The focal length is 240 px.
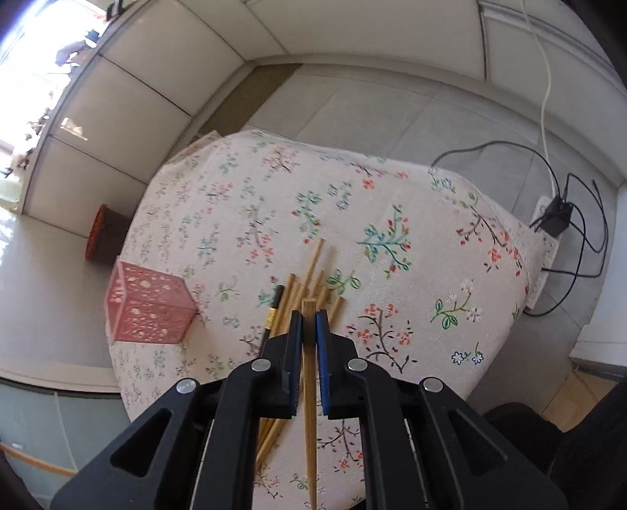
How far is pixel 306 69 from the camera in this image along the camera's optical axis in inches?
29.54

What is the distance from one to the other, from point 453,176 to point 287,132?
2.031ft

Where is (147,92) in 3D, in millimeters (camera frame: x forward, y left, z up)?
(695, 718, 739)

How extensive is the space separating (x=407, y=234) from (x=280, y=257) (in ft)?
0.382

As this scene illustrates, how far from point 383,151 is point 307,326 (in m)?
0.501

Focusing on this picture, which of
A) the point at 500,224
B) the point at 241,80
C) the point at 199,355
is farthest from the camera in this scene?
the point at 241,80

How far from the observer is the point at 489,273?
5.37 inches

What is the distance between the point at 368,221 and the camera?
19.3 centimetres

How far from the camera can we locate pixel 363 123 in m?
0.544

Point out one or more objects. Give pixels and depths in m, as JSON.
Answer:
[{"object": "pink holder", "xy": [147, 310], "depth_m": 0.218}]

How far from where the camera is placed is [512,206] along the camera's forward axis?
33.0cm

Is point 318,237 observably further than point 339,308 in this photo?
Yes

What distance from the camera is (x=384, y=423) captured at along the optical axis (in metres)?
0.049

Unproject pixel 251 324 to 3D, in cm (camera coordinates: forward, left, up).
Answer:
(22.5, 5.6, -6.3)

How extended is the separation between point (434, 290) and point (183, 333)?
0.290m

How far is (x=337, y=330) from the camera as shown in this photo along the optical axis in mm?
183

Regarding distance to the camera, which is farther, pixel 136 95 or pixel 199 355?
pixel 136 95

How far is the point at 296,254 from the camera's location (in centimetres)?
22.0
